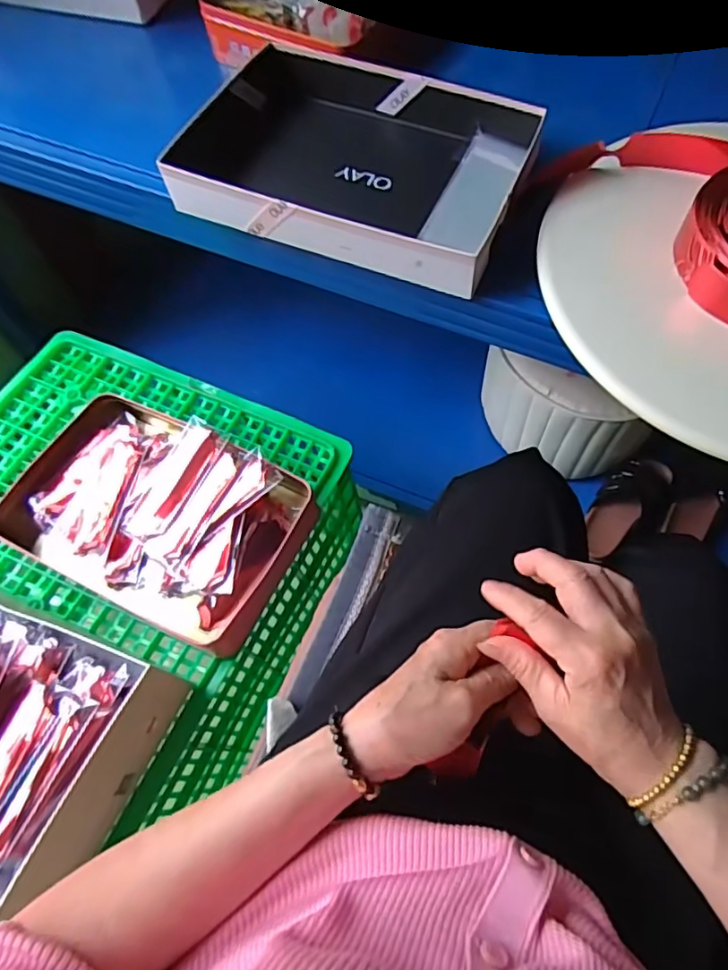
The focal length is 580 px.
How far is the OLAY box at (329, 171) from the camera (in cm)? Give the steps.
Edges: (187, 124), (502, 220)
Actual span ~ 32.7 cm
Span in the image = sqrt((502 - 187)**2 + (220 - 124)**2) = 329 px
Distance = focal length * actual span / span in the image = 580 * 32.7 / 329 = 57.6 cm
